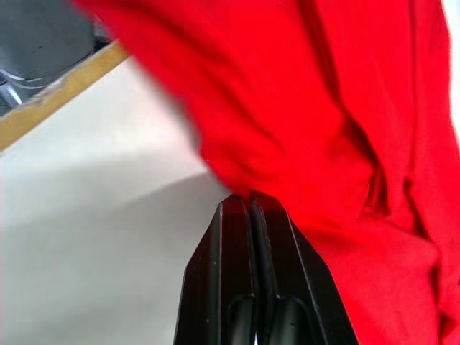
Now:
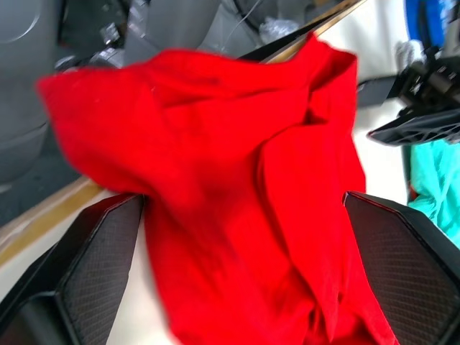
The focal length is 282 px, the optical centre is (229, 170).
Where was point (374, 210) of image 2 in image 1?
on the gripper
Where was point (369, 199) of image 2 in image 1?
on the gripper
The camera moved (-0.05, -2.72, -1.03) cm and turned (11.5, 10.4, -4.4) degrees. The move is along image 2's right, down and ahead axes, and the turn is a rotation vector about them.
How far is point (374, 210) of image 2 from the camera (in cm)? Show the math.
In image 1: it moves with the camera, so can't triangulate
Estimated depth ≈ 8.3 cm
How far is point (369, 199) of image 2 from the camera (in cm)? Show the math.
In image 1: it moves with the camera, so can't triangulate
Estimated depth ≈ 8.8 cm
